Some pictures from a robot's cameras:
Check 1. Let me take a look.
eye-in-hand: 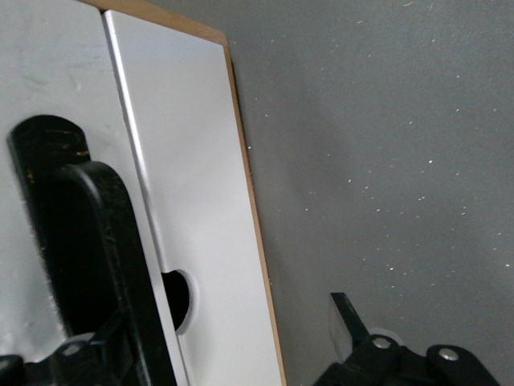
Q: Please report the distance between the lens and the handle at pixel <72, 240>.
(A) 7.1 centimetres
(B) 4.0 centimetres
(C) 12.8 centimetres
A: (C)
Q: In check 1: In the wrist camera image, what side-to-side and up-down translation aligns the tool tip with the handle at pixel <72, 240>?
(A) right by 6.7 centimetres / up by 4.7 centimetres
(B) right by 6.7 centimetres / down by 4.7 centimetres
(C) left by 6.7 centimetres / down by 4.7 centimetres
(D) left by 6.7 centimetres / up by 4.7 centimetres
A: (D)
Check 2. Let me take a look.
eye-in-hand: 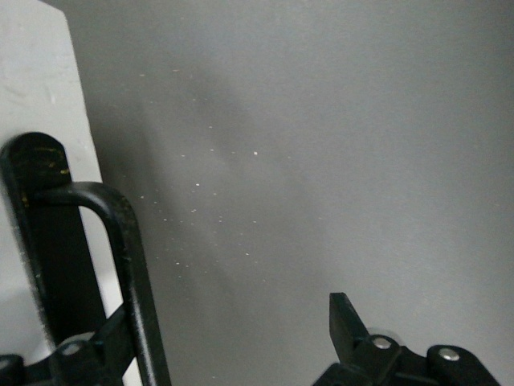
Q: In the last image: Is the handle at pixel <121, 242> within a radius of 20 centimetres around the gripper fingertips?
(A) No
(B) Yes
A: (B)
